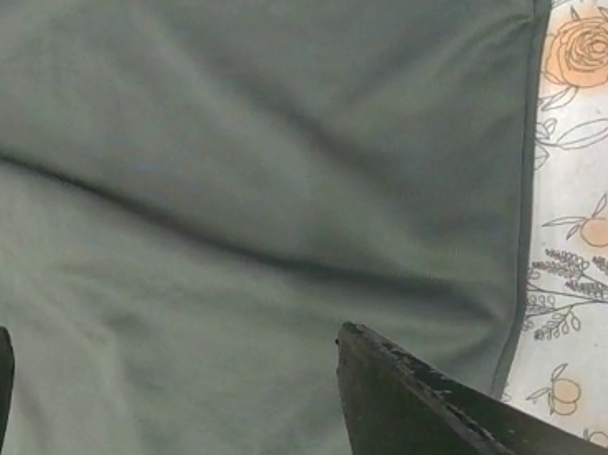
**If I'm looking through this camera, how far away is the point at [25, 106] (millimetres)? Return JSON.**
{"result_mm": 377}

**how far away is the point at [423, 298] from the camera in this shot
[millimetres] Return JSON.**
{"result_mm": 296}

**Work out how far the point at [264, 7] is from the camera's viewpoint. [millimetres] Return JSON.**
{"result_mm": 329}

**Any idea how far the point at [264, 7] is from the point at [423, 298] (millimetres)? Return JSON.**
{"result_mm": 148}

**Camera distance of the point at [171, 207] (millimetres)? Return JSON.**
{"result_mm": 341}

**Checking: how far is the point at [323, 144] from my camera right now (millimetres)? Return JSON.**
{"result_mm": 316}

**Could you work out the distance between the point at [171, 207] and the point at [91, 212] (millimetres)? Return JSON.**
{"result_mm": 40}

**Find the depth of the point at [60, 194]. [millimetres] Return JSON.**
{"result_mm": 347}

